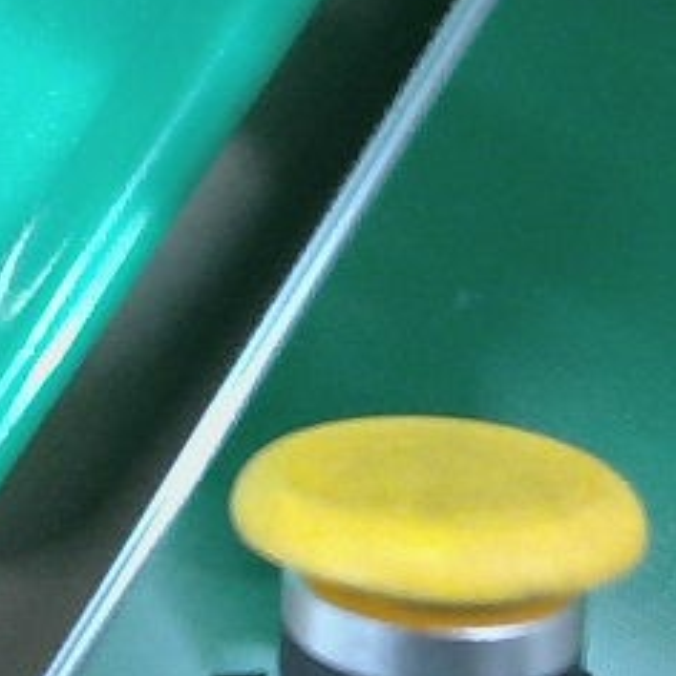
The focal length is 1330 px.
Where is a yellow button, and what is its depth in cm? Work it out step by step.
Position in the image: (416, 511)
Edges: (233, 501), (644, 525)
Span in the image = √((644 − 233)² + (525 − 501)²) = 412 px
Physical span ≈ 4.3 cm
Depth = focal length × physical span / span in the image = 1330 × 4.3 / 412 = 13.9 cm
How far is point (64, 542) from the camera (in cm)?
25.6
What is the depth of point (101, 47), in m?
0.232
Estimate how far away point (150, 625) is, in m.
0.184
